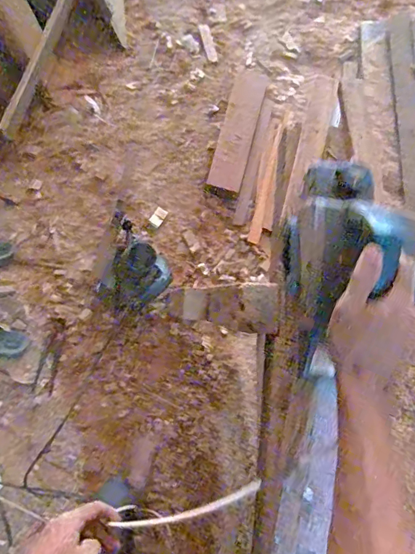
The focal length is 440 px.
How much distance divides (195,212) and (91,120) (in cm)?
50.6

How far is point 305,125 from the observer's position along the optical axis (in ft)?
2.16

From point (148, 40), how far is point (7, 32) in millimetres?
575

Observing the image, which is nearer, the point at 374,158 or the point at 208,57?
the point at 374,158

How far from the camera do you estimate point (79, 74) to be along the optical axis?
63.96 inches

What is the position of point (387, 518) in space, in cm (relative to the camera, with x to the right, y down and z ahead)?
(14.2, 18.9, 34.7)

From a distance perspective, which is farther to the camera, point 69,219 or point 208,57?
point 208,57

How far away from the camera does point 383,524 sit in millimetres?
346

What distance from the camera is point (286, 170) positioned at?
0.65 m

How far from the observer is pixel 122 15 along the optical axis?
5.641 feet

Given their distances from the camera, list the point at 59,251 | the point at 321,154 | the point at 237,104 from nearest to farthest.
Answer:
the point at 321,154, the point at 59,251, the point at 237,104

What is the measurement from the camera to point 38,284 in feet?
4.48

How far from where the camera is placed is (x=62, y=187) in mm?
1463

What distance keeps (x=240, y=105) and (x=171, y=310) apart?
0.79 metres

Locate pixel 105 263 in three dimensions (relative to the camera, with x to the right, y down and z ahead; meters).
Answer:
(-0.312, -0.041, 1.349)

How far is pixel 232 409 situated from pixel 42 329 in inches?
23.95

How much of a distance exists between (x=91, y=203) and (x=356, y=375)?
3.937ft

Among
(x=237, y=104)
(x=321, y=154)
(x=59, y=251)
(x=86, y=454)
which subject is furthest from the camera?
(x=237, y=104)

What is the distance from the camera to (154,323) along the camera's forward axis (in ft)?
4.34

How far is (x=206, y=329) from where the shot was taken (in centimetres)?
132.5

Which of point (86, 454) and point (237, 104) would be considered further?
point (237, 104)

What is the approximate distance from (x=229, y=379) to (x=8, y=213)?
887 mm

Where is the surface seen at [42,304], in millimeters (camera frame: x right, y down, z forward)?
(-503, 84, 1345)
